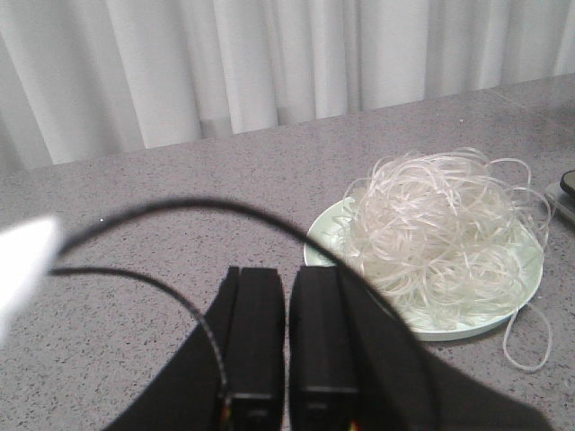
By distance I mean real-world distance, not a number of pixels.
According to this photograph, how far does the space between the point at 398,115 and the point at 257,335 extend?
23.81 inches

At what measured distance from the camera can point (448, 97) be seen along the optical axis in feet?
2.237

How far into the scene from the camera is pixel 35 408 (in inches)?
11.71

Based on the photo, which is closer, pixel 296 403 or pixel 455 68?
pixel 296 403

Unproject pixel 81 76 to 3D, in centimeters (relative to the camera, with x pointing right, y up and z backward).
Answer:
(-28.7, 16.5, -61.7)

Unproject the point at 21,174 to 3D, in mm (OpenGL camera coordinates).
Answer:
(-372, 29, -618)

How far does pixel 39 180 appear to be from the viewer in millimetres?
599

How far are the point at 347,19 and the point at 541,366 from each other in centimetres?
50.6

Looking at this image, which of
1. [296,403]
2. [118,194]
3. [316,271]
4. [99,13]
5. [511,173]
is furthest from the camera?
[99,13]

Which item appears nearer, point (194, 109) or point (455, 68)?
point (194, 109)

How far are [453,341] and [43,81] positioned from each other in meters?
0.574

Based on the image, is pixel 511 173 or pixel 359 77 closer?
pixel 511 173

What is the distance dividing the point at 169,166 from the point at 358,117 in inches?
11.17

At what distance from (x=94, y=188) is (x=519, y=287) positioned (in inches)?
18.99

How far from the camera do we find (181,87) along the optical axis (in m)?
0.628

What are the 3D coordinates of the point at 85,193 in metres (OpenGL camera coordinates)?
(-0.252, 0.003, -0.551)

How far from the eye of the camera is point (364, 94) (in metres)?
0.709

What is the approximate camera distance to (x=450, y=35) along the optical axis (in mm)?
680

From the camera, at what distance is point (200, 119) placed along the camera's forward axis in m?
0.679

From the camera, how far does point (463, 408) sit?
61 mm

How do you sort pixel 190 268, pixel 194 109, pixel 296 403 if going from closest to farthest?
pixel 296 403
pixel 190 268
pixel 194 109

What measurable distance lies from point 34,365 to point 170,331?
100 millimetres

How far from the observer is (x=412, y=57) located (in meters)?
0.651
